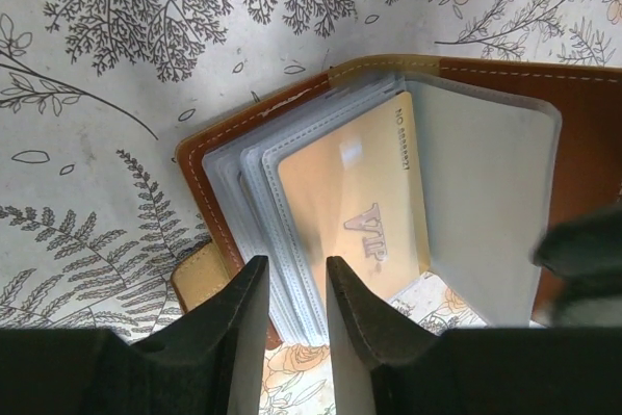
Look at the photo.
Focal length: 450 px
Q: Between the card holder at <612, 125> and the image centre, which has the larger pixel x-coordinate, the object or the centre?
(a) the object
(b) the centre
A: a
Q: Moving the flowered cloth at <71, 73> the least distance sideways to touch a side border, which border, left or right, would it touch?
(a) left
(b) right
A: a
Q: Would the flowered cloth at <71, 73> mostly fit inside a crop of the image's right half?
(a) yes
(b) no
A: b
